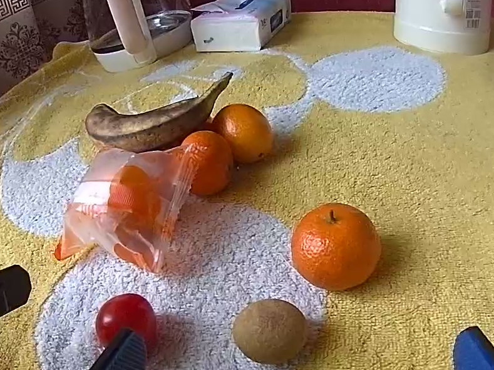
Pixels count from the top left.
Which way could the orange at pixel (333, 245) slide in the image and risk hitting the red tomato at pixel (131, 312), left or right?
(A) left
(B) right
(A)
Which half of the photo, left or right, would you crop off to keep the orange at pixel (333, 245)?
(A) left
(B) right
(A)
